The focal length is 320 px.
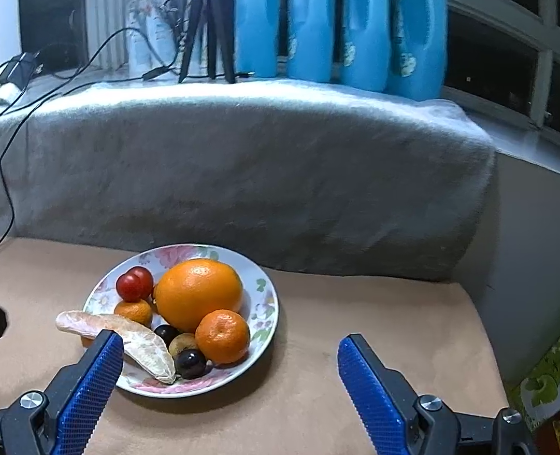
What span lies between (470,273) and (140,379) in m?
0.387

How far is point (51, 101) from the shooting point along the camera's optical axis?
0.297 metres

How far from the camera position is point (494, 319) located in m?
0.397

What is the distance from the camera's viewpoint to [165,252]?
329 millimetres

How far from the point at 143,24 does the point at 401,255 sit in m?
0.774

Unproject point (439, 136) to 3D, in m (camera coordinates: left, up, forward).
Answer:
(-0.156, 0.089, 0.272)

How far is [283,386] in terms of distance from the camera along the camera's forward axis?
23.6 centimetres

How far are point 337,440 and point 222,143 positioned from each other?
27.3cm

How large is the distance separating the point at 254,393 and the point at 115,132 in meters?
0.279

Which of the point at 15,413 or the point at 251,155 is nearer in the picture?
the point at 15,413

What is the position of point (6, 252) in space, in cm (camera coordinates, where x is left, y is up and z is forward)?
(38.9, -2.8, 33.4)

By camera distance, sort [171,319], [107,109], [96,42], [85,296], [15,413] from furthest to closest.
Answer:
[96,42] → [85,296] → [107,109] → [171,319] → [15,413]

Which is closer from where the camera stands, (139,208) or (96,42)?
(139,208)

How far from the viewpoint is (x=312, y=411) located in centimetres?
21.8

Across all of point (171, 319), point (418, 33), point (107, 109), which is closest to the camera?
point (171, 319)

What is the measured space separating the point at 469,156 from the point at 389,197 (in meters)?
0.097

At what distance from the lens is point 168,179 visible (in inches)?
12.30

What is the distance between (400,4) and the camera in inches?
16.91

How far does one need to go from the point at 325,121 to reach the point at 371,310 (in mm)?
191

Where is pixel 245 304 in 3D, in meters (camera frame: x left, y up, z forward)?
(0.031, -0.071, 0.288)

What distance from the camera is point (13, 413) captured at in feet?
0.159

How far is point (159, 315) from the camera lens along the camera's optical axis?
0.909ft

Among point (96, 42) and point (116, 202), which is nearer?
point (116, 202)
